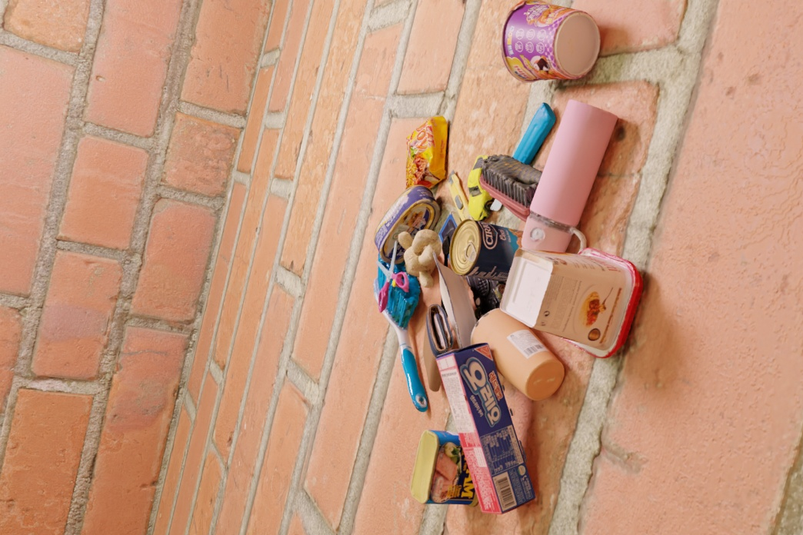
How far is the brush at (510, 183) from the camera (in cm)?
98.5
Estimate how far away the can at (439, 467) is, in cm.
98.4
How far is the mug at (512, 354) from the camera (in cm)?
90.5
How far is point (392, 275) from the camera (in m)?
1.194
